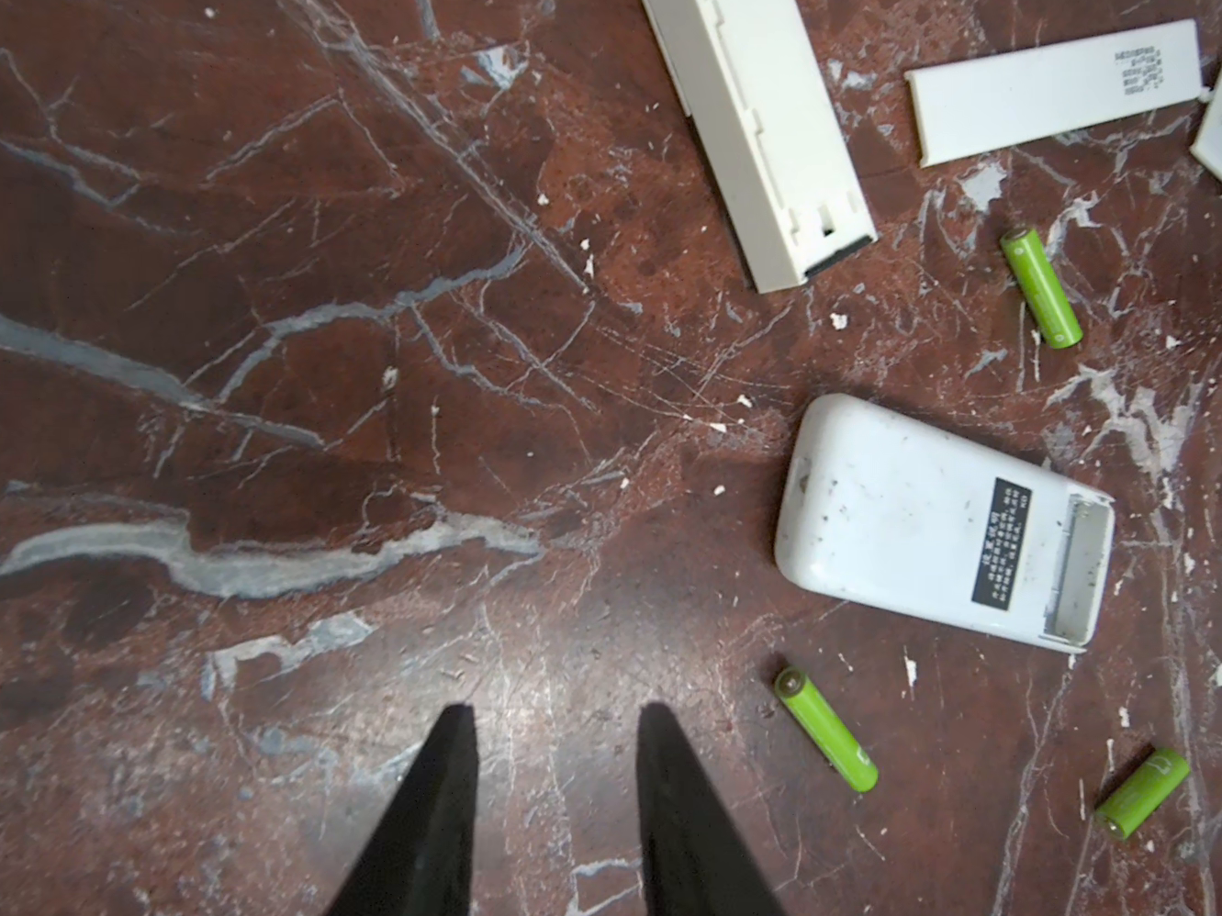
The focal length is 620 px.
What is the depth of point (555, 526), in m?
0.165
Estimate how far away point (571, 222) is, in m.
0.165
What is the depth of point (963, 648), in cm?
21.7
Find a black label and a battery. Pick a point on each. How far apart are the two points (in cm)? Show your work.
Black label: pixel (1011, 500), depth ≈ 19.7 cm
Battery: pixel (1023, 248), depth ≈ 21.2 cm
Difference in the image plane ≈ 8.0 cm
Depth difference = 21.2 - 19.7 = 1.5 cm
Total distance = √(difference in the image plane² + depth difference²) = √(8.0² + 1.5²) = 8.1 cm
